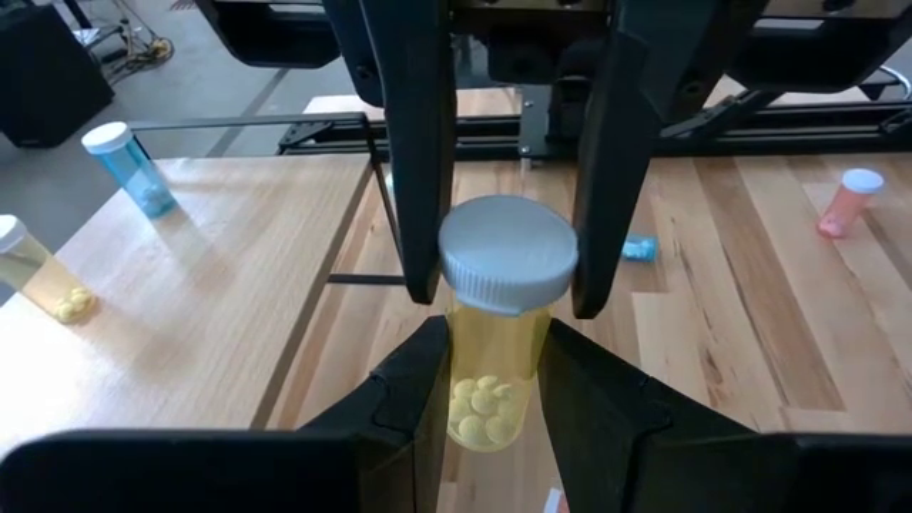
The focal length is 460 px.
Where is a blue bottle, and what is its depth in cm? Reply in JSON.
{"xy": [109, 141], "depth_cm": 28.4}
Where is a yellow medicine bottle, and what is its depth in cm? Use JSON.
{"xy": [508, 240], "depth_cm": 9.2}
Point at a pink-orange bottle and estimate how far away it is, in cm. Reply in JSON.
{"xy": [862, 183], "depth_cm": 37.9}
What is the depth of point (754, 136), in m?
0.506
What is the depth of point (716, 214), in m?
0.457
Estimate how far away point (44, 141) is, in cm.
254.1
